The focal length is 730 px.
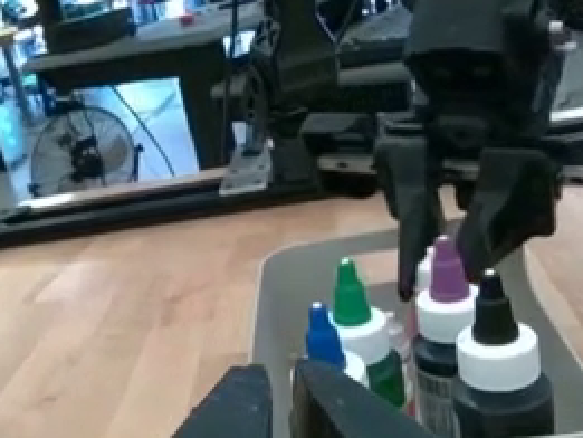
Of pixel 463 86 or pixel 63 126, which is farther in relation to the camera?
pixel 63 126

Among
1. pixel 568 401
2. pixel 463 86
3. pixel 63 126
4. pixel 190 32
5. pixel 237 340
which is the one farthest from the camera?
pixel 63 126

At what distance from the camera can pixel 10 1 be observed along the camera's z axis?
449.8cm

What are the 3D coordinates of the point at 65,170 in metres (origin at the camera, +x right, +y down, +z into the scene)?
(-1.085, -0.231, 3.388)

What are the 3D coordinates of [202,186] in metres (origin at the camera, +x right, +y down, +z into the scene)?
(-0.100, -0.035, 0.794)

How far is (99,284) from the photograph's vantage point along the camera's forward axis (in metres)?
0.632

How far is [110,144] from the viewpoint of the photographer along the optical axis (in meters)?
3.371

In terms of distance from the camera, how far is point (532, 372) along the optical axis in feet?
0.829

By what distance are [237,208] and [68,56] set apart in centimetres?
67.4

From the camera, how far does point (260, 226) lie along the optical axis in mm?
705

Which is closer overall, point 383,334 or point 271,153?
point 383,334

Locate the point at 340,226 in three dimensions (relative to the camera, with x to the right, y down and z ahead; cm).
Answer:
(4.2, 0.8, 66.6)

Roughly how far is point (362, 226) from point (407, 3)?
25.1 centimetres

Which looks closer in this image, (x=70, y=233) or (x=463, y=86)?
(x=463, y=86)

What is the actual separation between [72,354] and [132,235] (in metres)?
0.240

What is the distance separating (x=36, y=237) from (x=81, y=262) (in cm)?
11.2

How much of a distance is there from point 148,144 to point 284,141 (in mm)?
2716

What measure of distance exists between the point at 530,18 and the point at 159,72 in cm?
92.4

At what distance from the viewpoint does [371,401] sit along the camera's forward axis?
9.0cm

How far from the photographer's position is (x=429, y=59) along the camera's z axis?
1.149ft

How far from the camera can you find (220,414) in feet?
0.276

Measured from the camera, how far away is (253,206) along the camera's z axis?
752mm

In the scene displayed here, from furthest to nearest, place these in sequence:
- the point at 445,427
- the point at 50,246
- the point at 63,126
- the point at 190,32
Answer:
the point at 63,126 → the point at 190,32 → the point at 50,246 → the point at 445,427
